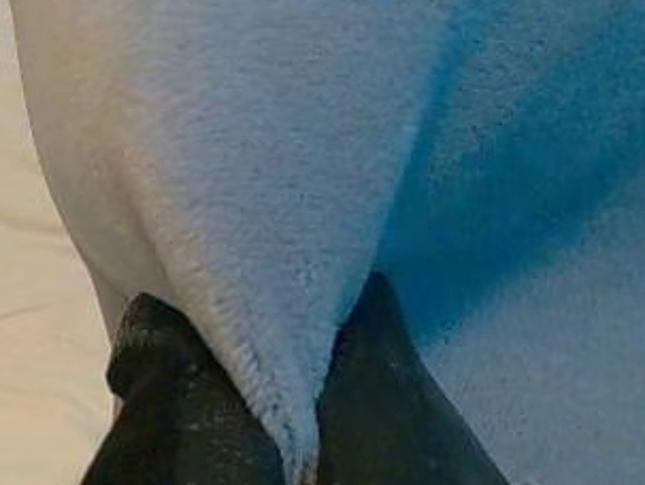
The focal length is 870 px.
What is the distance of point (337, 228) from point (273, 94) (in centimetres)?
1.3

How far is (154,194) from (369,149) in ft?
0.07

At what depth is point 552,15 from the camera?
0.302ft

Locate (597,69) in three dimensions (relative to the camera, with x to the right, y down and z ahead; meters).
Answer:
(0.030, -0.019, 0.099)

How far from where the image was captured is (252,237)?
7.1 cm

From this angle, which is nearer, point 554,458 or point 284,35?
point 284,35

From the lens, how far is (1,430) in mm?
415

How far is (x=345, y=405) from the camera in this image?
2.58 inches

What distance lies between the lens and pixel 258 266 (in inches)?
2.75

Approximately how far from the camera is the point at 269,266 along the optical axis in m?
0.07

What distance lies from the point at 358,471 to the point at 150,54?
0.04 m

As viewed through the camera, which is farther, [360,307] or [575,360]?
[575,360]

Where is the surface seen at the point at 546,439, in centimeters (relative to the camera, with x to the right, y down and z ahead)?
(2.6, 2.3, 10.6)

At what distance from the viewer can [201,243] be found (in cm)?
6.9

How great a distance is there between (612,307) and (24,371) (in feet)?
1.30

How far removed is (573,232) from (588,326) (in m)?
0.01

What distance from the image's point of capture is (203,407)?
6.5 cm

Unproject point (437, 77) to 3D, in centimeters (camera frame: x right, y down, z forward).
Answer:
(1.1, -1.6, 8.6)

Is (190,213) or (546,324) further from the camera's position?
(546,324)

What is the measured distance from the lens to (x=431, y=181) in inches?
3.62
